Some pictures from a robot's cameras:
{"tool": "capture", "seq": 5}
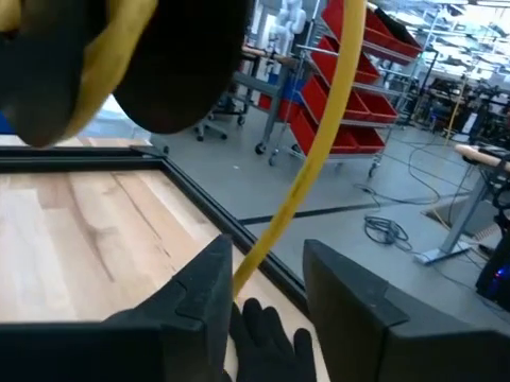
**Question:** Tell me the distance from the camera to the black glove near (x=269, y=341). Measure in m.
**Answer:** ~0.33 meters.

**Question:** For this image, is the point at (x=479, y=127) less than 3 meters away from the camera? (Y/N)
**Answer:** N.

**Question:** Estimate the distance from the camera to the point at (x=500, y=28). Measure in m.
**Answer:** ~4.63 meters.

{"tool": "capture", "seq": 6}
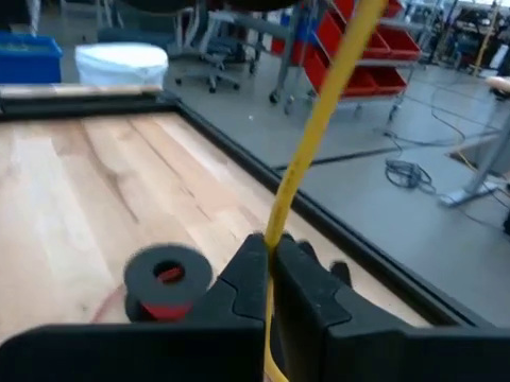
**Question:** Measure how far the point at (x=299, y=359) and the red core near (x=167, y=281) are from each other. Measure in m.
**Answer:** ~0.20 meters.

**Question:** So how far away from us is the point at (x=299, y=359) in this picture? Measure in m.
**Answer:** ~0.07 meters.

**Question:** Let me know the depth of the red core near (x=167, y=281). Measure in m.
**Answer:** ~0.26 meters.

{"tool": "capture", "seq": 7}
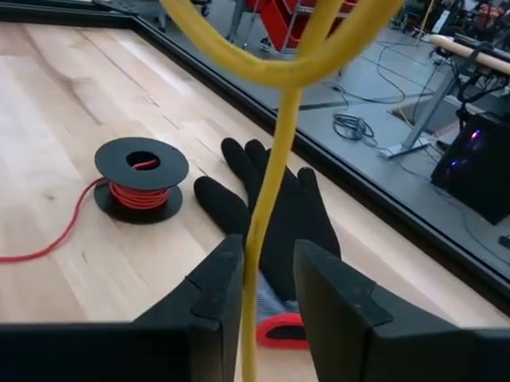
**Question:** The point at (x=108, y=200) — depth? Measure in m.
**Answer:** ~0.25 meters.

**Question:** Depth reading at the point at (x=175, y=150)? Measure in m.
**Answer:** ~0.27 meters.

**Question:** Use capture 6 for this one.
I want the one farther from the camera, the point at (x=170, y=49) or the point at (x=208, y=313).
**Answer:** The point at (x=170, y=49).

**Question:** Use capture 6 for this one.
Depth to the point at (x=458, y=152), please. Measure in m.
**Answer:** ~3.07 meters.

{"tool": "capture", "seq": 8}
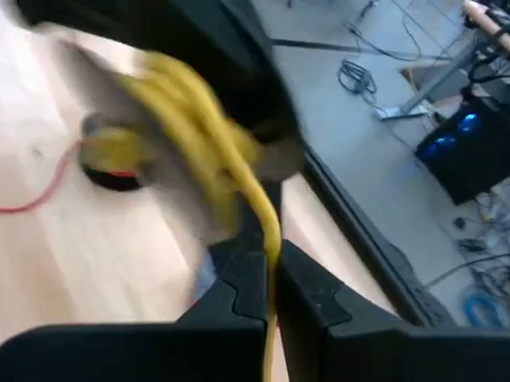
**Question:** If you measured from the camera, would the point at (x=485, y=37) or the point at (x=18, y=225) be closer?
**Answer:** The point at (x=18, y=225).

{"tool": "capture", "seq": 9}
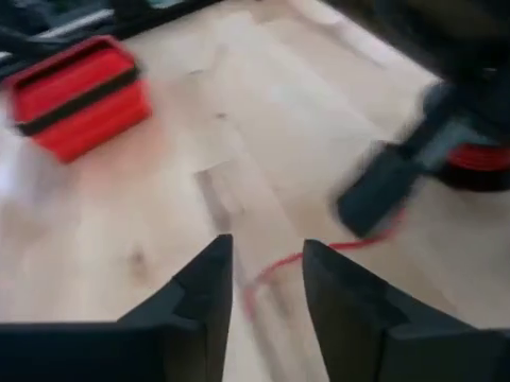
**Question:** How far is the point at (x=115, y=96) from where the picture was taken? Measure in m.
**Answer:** ~0.28 meters.

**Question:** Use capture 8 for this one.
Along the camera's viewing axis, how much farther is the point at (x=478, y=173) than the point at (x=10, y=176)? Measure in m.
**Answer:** ~1.86 meters.

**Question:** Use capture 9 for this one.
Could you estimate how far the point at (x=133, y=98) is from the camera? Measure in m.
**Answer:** ~0.30 meters.

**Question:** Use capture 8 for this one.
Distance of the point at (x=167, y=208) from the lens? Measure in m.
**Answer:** ~0.29 meters.

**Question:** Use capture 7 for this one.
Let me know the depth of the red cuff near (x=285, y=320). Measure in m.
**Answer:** ~0.20 meters.

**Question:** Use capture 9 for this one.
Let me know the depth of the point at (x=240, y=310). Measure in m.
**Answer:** ~0.18 meters.

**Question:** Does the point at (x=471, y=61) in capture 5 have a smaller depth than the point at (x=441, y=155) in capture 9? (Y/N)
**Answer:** N.

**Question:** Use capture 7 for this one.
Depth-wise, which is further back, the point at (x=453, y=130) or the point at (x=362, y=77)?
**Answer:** The point at (x=362, y=77).

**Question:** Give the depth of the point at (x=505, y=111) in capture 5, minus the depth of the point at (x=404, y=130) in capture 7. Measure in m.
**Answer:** 1.81 meters.

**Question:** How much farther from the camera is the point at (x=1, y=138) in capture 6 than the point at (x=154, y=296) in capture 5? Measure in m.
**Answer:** 0.39 meters.

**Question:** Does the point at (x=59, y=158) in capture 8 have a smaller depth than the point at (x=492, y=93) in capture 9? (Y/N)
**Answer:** N.

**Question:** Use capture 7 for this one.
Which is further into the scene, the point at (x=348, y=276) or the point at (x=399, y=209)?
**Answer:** The point at (x=399, y=209).

